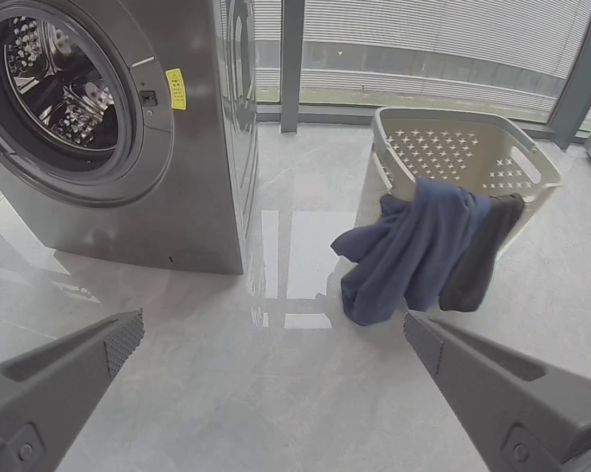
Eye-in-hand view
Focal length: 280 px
Would you say the surface at (131, 59) lies more than 60 cm from where the camera is? Reply YES or NO. Answer: NO
Would you say the surface at (370, 350) lies more than 90 cm from where the camera is? Reply YES or NO. Answer: NO
Would you say the surface at (176, 241) lies more than 70 cm from where the camera is? Reply YES or NO. Answer: NO
Would you say the surface at (477, 233) lies more than 35 cm from where the camera is? Reply YES or NO. Answer: YES
Would you say the surface at (26, 223) lies more than 40 cm from where the camera is? Reply YES or NO. Answer: YES
Would you say the surface at (404, 57) lies more than 40 cm from where the camera is? Reply YES or NO. Answer: YES
